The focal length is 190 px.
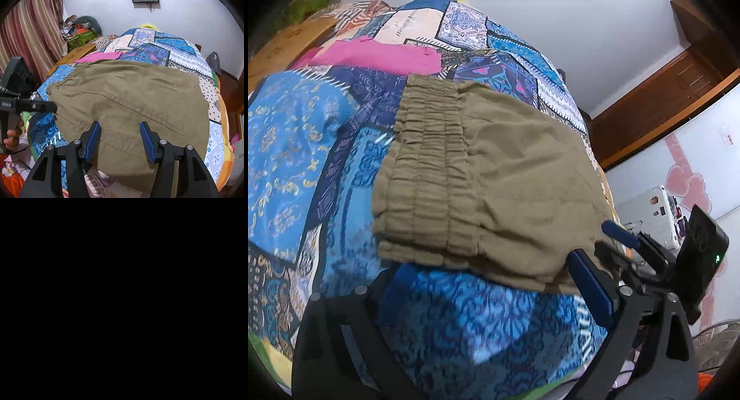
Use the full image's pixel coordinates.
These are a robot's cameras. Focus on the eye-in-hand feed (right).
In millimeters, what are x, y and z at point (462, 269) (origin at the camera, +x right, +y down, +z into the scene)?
(-19, 42, 107)

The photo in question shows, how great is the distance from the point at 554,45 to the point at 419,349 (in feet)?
6.426

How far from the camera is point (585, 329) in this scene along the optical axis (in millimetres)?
112

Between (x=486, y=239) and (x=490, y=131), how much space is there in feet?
0.297

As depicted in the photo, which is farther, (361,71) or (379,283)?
(361,71)

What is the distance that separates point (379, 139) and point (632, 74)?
2.560m

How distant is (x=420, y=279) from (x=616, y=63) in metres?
2.353

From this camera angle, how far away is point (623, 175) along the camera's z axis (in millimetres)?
1238

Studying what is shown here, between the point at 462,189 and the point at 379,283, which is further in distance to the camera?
the point at 462,189

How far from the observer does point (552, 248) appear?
119 millimetres

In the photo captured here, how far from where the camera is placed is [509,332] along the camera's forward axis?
0.301 ft

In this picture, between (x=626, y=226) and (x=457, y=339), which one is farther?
(x=626, y=226)

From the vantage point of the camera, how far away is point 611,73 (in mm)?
1469

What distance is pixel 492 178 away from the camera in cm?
12.9

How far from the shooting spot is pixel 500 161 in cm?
14.2

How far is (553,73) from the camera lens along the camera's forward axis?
509 mm

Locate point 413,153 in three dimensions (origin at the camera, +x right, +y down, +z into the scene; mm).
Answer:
(-53, -30, 114)
